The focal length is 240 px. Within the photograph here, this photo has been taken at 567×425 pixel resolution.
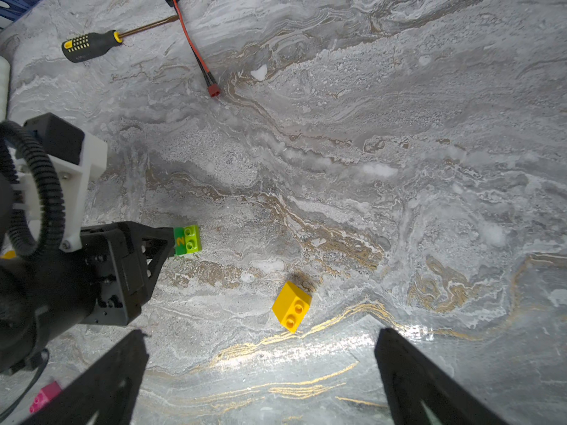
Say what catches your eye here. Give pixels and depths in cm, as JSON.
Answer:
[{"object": "yellow brick", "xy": [291, 305], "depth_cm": 24.2}]

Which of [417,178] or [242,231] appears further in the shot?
[242,231]

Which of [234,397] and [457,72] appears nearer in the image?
[457,72]

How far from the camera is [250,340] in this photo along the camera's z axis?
27.8 cm

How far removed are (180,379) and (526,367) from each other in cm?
35.3

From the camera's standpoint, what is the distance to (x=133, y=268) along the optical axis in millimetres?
198

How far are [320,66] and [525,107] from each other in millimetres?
199

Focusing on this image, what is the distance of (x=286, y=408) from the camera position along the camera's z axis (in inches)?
10.47

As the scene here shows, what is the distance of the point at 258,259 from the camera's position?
0.28 m

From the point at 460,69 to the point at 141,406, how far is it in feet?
1.71

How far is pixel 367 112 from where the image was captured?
267 mm

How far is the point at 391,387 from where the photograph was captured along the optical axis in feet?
0.30

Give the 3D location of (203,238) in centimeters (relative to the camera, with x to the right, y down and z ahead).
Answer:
(-10.3, 3.0, 29.7)

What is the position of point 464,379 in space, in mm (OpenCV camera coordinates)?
(165, 143, 236)

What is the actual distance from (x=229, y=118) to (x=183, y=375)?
12.12 inches

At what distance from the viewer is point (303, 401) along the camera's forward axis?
26.3cm

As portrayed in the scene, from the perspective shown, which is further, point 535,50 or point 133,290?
point 535,50

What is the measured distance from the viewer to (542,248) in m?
0.23
